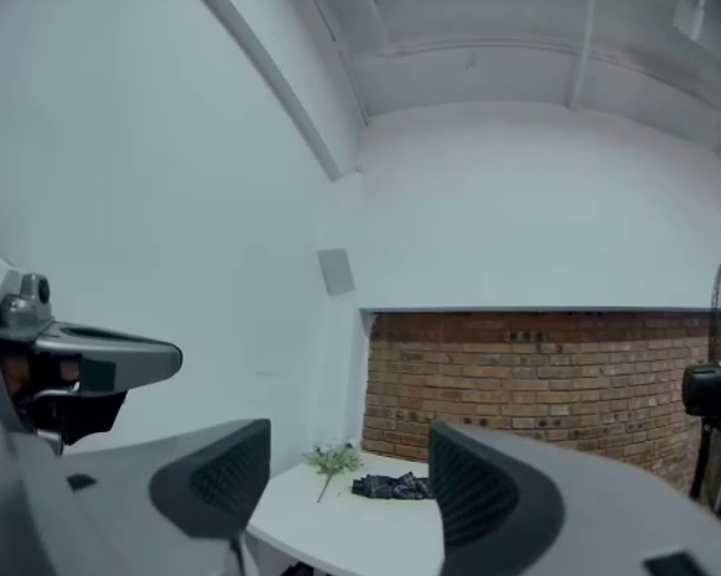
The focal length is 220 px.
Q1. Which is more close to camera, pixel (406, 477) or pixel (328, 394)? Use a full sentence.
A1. Of pixel (406, 477) and pixel (328, 394), the lower depth value goes to pixel (406, 477).

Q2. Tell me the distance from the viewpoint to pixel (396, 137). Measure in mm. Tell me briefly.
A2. The scene depth at pixel (396, 137) is 1505 mm.

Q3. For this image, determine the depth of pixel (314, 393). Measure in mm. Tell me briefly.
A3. Pixel (314, 393) appears at a camera distance of 915 mm.

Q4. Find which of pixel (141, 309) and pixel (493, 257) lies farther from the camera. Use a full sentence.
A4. Of pixel (141, 309) and pixel (493, 257), the one with the larger depth is pixel (493, 257).

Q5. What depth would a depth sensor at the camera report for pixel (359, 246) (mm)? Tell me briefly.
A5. The depth of pixel (359, 246) is 1164 mm.

